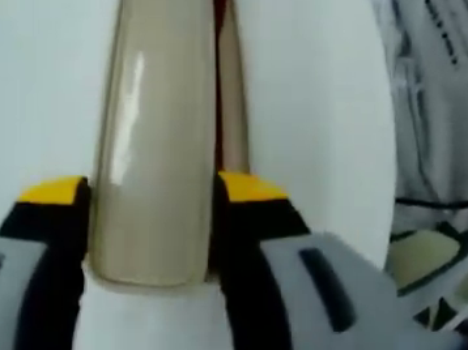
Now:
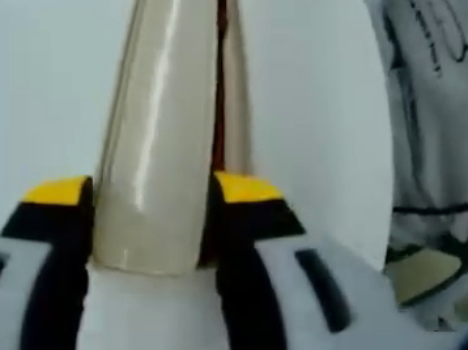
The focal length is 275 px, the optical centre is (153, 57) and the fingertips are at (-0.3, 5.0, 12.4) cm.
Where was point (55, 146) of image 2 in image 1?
[43, 149]
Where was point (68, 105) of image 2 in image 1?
[51, 106]
